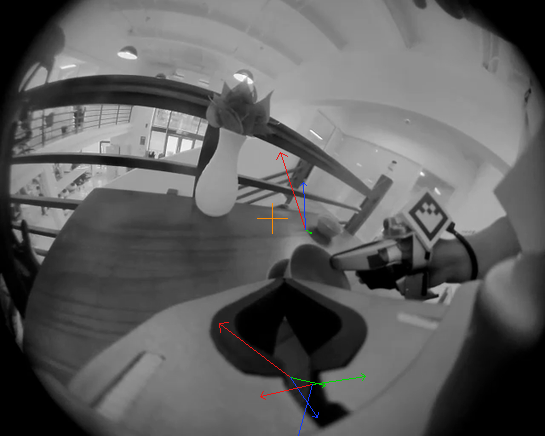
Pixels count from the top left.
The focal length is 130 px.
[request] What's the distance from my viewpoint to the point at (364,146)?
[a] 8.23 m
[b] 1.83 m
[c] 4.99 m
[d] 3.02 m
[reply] d
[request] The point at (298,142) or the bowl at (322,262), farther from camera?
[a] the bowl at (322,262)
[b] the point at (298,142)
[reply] b
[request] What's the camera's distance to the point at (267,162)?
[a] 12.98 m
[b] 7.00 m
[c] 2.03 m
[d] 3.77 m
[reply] c
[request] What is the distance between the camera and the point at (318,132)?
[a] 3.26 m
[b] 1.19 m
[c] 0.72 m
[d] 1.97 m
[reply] a
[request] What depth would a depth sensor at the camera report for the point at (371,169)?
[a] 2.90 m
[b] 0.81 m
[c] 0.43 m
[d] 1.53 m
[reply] a
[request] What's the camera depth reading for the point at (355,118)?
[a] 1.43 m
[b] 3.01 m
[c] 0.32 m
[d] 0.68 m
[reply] b
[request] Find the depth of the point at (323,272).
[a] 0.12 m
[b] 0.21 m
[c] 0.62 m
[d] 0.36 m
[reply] b
